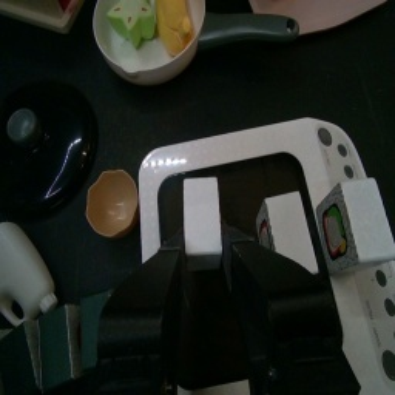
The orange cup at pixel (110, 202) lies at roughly 8.4 in from the camera.
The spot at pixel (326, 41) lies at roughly 10.4 in from the camera.
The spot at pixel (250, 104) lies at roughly 9.7 in from the camera.
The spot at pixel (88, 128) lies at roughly 9.4 in from the camera.
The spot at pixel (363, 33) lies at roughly 10.4 in from the camera.
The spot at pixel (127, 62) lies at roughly 10.4 in from the camera.
